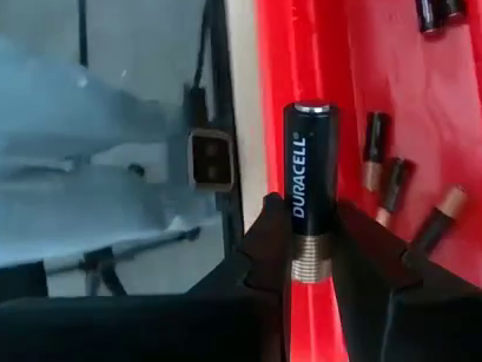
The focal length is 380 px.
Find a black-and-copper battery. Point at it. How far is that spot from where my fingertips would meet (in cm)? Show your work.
Where the fingertips would meet: at (317, 215), depth ≈ 10.9 cm
Black-and-copper battery: at (310, 127), depth ≈ 8.6 cm
Forward = object depth - fingertip depth = 8.6 - 10.9 = -2.3 cm
Right of the fingertips ≈ -0.4 cm
Down from the fingertips ≈ -2.3 cm
Distance = √(forward² + right² + down²) = √((-2.3)² + (-0.4)² + (-2.3)²) = 3.3 cm
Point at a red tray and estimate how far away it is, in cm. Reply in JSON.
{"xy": [347, 54], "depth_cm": 26.4}
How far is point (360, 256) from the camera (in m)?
0.076
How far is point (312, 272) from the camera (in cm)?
9.6
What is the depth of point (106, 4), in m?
1.745
